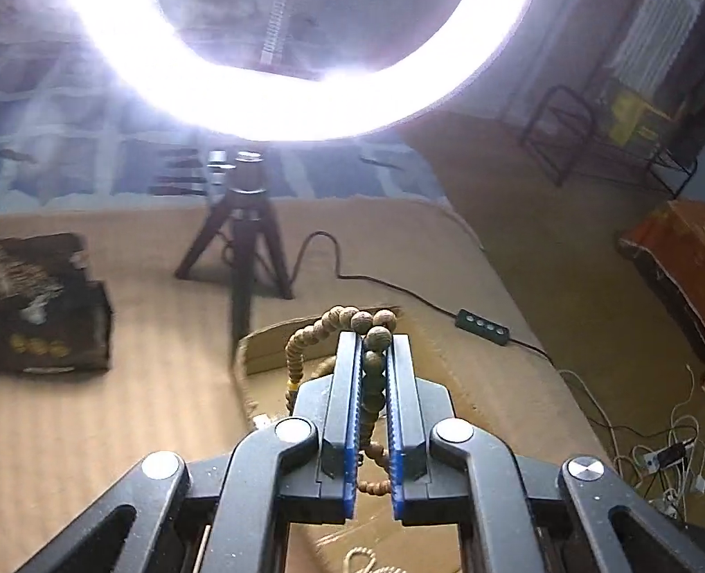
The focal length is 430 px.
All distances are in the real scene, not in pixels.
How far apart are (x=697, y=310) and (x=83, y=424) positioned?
5.801ft

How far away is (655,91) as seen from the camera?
1.578 m

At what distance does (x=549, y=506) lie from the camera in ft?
0.222

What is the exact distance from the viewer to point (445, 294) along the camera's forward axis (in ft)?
1.737

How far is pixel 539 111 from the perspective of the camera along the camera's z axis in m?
1.702

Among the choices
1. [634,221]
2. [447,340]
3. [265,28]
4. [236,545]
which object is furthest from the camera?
[634,221]

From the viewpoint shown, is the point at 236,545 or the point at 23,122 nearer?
the point at 236,545

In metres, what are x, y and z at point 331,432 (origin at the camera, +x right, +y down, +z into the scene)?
(-0.005, 0.031, 0.086)

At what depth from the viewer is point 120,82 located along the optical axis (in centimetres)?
63.9

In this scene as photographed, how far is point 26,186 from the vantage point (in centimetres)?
42.0

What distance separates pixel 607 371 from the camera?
101.0 centimetres

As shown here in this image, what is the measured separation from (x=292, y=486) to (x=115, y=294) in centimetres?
38.0

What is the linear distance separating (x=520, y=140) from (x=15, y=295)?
2.034 metres

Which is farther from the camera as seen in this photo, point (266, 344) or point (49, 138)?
point (49, 138)

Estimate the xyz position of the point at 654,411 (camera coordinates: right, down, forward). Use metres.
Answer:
(0.840, 0.382, 0.951)

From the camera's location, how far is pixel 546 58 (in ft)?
5.731

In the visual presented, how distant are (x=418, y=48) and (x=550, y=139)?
2.194 m
